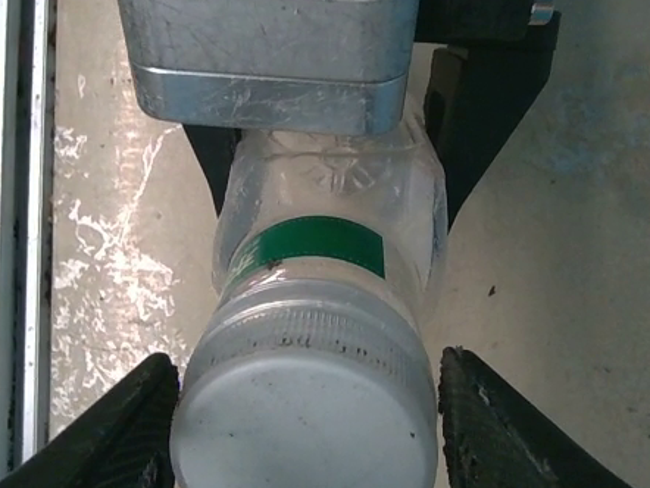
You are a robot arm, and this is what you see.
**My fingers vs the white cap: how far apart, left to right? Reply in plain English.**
Close to 1 mm to the left.

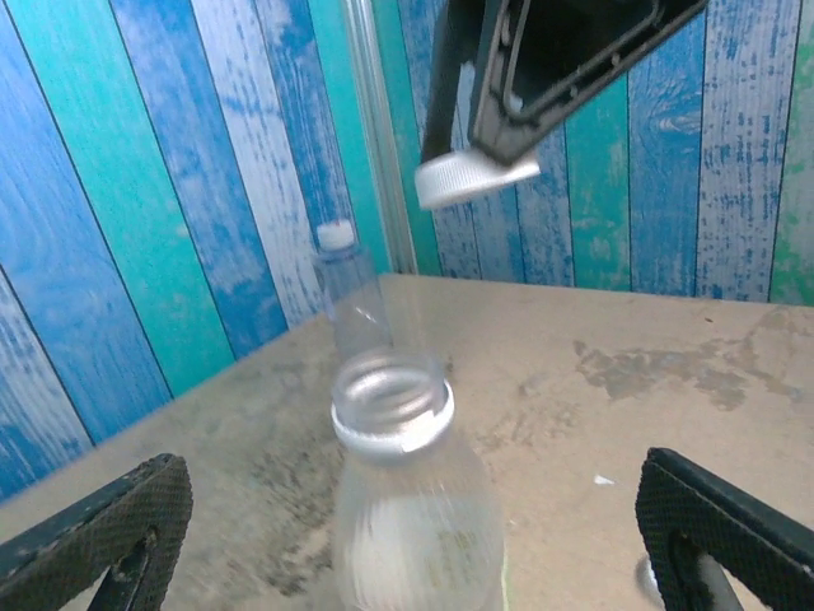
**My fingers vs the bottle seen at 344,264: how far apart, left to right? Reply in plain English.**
Close to 62 mm to the left.

